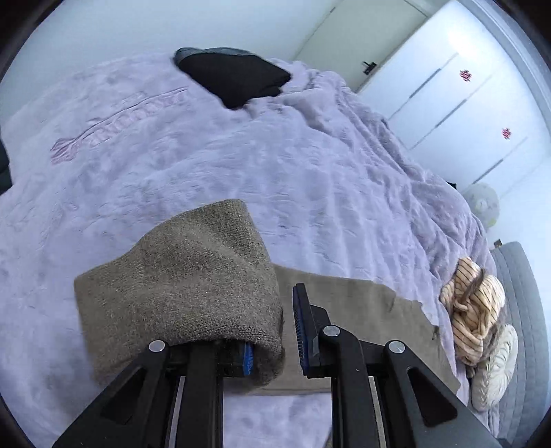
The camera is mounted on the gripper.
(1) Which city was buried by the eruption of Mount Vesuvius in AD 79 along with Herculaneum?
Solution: Pompeii
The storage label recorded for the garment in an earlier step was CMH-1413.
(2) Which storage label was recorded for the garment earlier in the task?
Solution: The recorded storage label was CMH-1413.
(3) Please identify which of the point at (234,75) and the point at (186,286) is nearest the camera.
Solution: the point at (186,286)
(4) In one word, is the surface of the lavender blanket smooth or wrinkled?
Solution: Wrinkled
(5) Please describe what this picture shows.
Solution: A black gripper is positioned over a greyish-brown garment on a pale purple blanket, with a dark fabric item further back and cushions to the right.
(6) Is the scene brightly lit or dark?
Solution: The scene is brightly lit.
